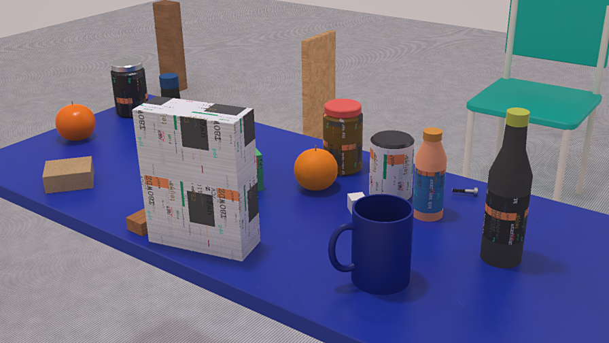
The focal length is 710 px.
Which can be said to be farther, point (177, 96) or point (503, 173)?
point (177, 96)

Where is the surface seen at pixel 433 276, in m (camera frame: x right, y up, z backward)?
(0.185, -0.150, -1.008)

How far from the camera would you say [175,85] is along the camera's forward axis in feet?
3.665

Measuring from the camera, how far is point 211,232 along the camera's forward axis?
3.447ft

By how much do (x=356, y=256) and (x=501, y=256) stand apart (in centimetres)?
21.8

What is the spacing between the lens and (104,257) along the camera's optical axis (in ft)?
8.807

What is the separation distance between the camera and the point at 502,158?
97.1 cm

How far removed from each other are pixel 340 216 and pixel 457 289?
0.262m

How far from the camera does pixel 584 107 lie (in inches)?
108.57

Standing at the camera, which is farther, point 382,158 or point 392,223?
point 382,158

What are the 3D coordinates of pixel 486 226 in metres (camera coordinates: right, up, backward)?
(0.263, -0.080, -1.017)

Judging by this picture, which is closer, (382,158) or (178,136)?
(178,136)

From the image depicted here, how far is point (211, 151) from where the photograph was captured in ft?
3.245

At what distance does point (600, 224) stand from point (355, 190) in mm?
408

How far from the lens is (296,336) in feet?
7.357

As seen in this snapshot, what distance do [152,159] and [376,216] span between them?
0.338 meters

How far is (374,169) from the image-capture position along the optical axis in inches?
46.90

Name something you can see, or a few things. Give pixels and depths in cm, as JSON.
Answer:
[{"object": "can", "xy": [391, 163], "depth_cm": 117.0}, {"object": "jar", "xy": [344, 134], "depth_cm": 126.8}, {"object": "box", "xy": [198, 175], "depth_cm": 101.6}, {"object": "bottle", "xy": [508, 196], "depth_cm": 97.5}]
